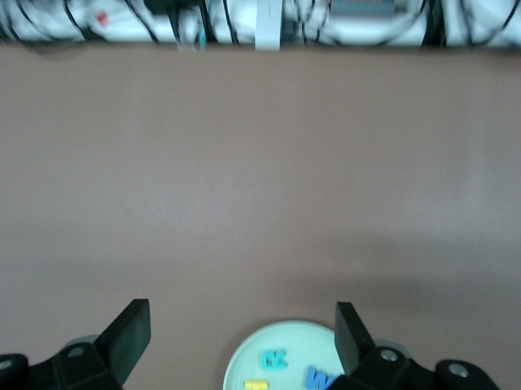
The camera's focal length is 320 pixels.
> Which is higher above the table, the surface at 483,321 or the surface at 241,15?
surface at 241,15
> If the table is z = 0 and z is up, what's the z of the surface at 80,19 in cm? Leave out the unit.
1.9
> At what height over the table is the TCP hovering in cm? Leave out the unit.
30.3
